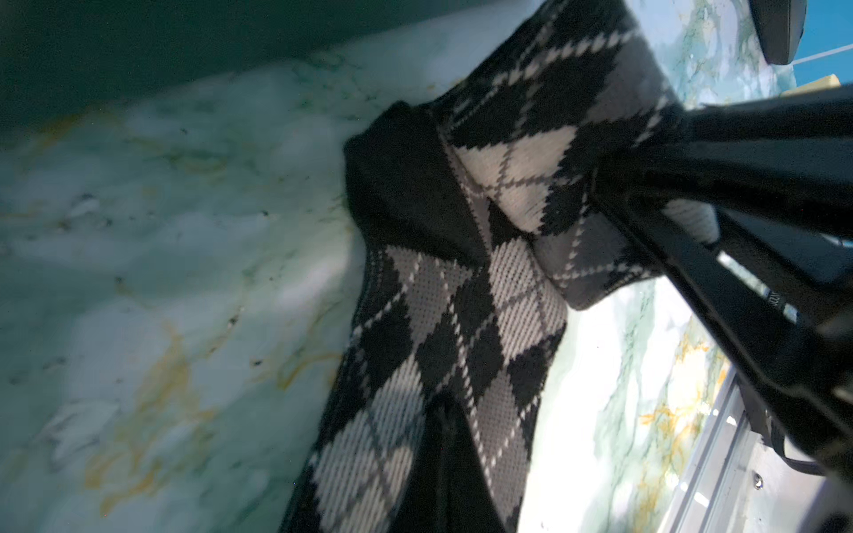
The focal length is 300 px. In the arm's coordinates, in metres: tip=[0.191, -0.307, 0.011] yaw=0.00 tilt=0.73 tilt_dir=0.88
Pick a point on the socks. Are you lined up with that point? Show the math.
Socks: at (465, 295)
Going straight down, the gripper lands at: (432, 412)
Offset right in the image ≈ 0.006 m
Offset up in the image ≈ 0.037 m
Image right, in the arm's axes = (cos(yaw), sin(yaw)) = (cos(0.00), sin(0.00)) = (1.000, 0.000)
Image up, in the arm's axes = (-sin(yaw), cos(yaw)) = (0.000, 1.000)
Move = offset right × image right + offset up × image up = 0.006 × (1.000, 0.000) + 0.037 × (0.000, 1.000) = (0.006, 0.037) m
Target = tip + move = (0.191, -0.307) + (0.006, 0.037) = (0.197, -0.270) m
Distance to move = √(0.006² + 0.037²) = 0.037 m
Lined up (within 0.02 m)? 0.037 ≥ 0.02, so no
